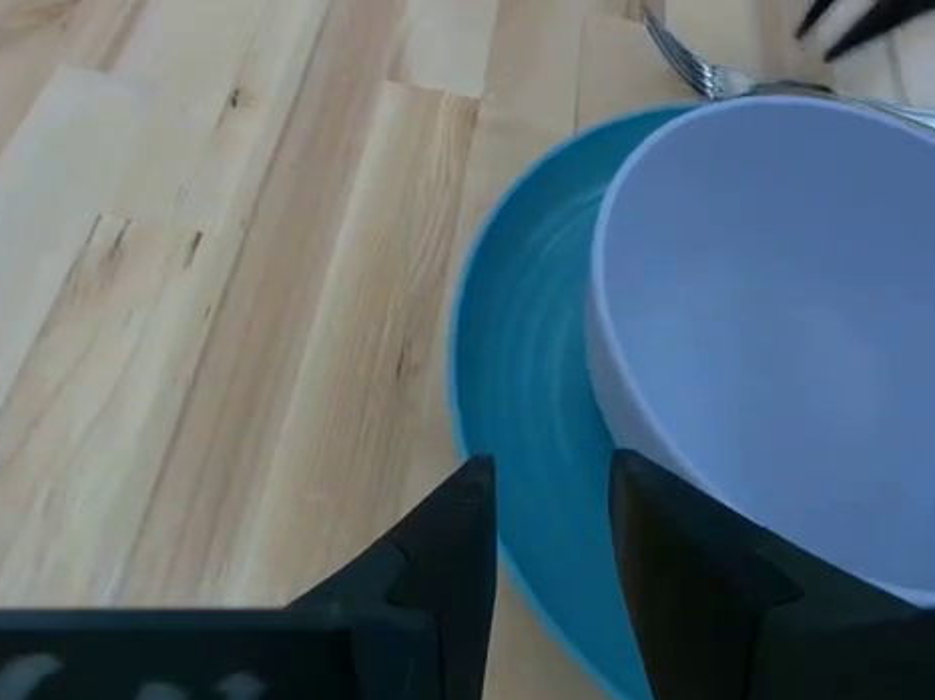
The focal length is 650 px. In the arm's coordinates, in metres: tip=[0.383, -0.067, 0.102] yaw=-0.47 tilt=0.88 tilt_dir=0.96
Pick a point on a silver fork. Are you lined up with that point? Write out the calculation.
Silver fork: pixel (717, 81)
Spot straight below the gripper: (467, 598)
Error right in the image: about 0.118 m
Error up in the image: about 0.249 m
Image right, in the arm's axes = (cos(yaw), sin(yaw)) = (cos(-0.47), sin(-0.47)) = (0.892, -0.453)
Image up, in the arm's axes = (-sin(yaw), cos(yaw)) = (0.453, 0.892)
Move = error right * image right + error up * image up = 0.118 * (0.892, -0.453) + 0.249 * (0.453, 0.892) = (0.218, 0.169) m
Goal = tip + move = (0.383, -0.067) + (0.218, 0.169) = (0.601, 0.102) m
Length of the move = sqrt(0.218^2 + 0.169^2) = 0.276 m
Lined up (within 0.02 m)? 0.276 >= 0.02, so no
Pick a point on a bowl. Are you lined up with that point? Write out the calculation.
Bowl: pixel (855, 358)
Spot straight below the gripper: (467, 598)
Error right in the image: about 0.134 m
Error up in the image: about 0.081 m
Image right, in the arm's axes = (cos(yaw), sin(yaw)) = (cos(-0.47), sin(-0.47)) = (0.892, -0.453)
Image up, in the arm's axes = (-sin(yaw), cos(yaw)) = (0.453, 0.892)
Move = error right * image right + error up * image up = 0.134 * (0.892, -0.453) + 0.081 * (0.453, 0.892) = (0.156, 0.012) m
Goal = tip + move = (0.383, -0.067) + (0.156, 0.012) = (0.539, -0.055) m
Length of the move = sqrt(0.156^2 + 0.012^2) = 0.156 m
Lined up (within 0.02 m)? 0.156 >= 0.02, so no
